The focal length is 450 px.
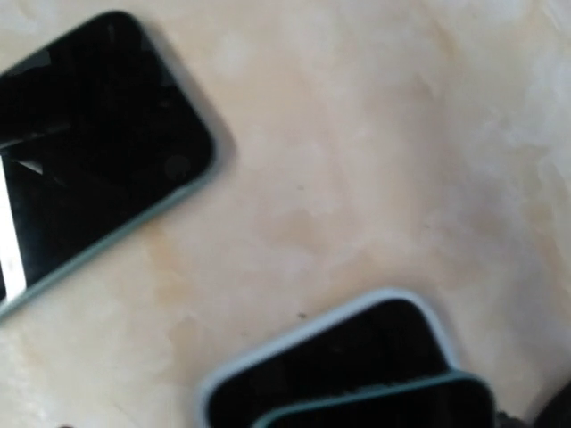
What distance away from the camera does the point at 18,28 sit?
0.15 m

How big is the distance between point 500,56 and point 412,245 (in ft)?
0.30

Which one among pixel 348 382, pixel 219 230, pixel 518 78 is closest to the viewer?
pixel 348 382

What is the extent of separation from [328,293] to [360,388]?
3.6cm

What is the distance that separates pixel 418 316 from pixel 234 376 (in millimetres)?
55

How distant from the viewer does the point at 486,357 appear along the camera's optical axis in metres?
0.15

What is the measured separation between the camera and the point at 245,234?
0.482ft

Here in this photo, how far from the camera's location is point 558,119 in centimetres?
17.2

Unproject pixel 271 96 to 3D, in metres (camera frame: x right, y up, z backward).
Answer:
(-0.003, 0.041, -0.155)

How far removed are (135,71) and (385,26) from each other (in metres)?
0.10

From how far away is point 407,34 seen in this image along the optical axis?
16.7 cm

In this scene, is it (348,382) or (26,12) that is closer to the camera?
(348,382)

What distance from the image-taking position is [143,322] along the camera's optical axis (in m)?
0.14

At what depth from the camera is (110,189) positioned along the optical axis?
0.14 metres

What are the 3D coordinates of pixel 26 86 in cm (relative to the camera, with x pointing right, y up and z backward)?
(-8.6, 4.3, -13.8)

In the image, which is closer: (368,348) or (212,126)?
(368,348)

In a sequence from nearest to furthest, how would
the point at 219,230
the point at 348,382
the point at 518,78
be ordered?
the point at 348,382 → the point at 219,230 → the point at 518,78

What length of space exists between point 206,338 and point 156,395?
24mm

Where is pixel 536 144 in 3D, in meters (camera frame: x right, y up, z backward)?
(0.103, 0.028, -0.168)

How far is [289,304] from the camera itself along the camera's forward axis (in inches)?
5.74

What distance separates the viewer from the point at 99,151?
0.451 feet

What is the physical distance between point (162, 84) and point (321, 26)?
63mm
